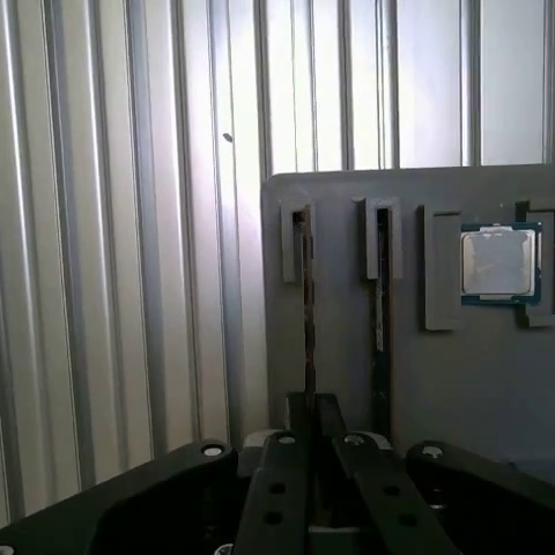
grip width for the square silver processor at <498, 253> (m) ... 0.03
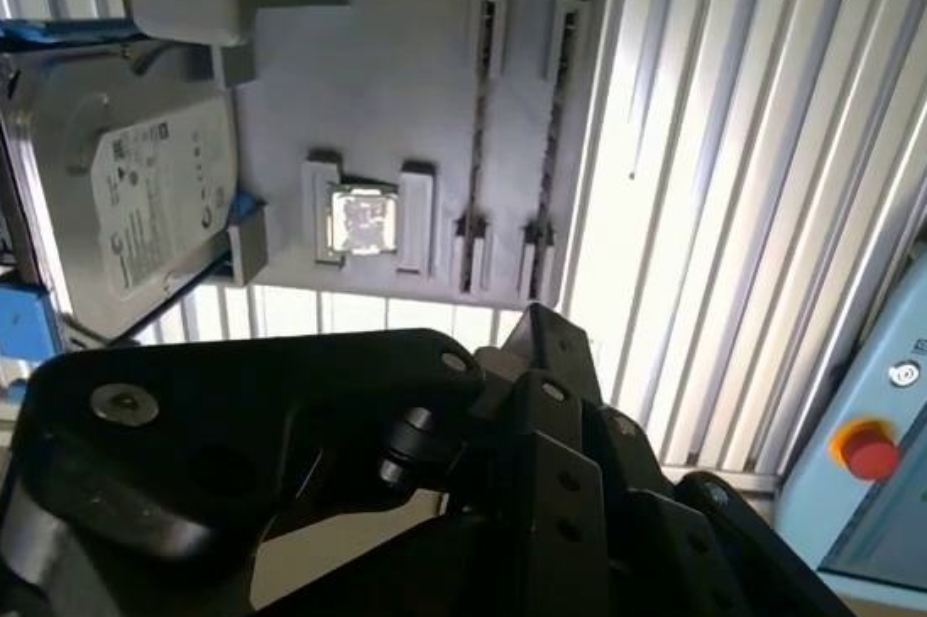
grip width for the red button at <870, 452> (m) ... 0.03
